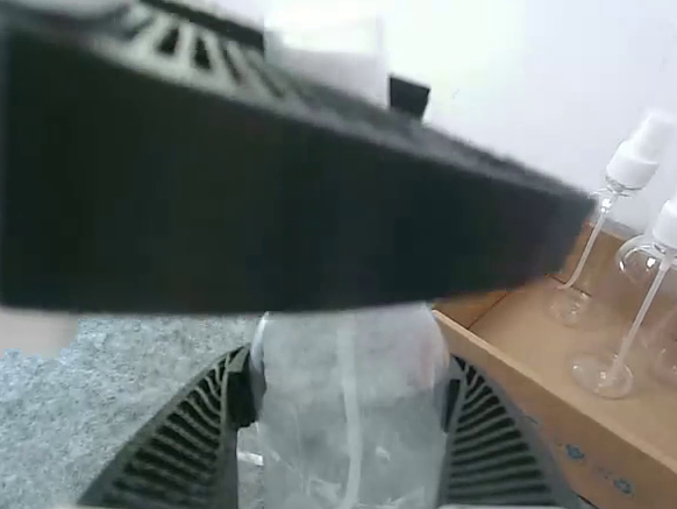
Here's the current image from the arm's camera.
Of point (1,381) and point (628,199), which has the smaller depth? Point (1,381).
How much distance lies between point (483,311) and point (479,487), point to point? About 281 mm.
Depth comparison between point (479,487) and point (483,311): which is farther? Point (483,311).
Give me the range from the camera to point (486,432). About 93 mm.
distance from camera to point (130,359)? About 304 mm.
